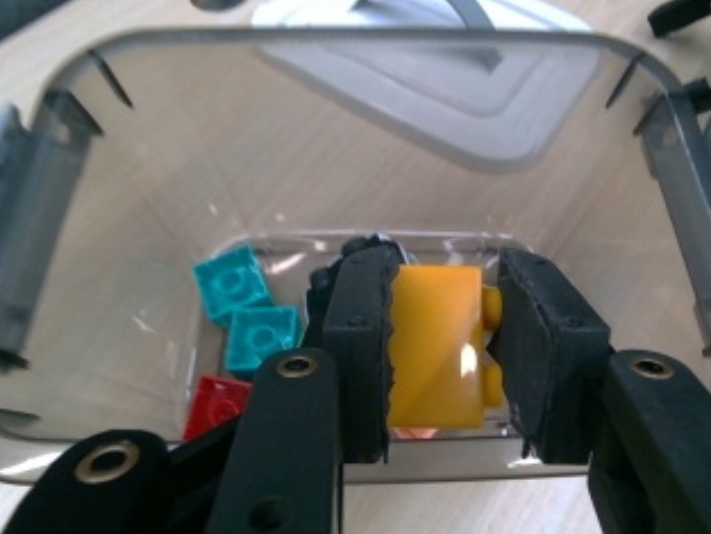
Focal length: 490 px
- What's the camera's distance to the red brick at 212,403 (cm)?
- Approx. 23.5 centimetres
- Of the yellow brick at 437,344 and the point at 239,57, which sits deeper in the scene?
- The point at 239,57
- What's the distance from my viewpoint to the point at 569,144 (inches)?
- Approx. 9.3 inches
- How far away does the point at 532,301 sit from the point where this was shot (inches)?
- Approx. 3.4 inches
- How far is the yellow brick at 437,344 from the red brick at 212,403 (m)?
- Approx. 0.156 metres
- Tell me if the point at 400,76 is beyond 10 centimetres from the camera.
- Yes
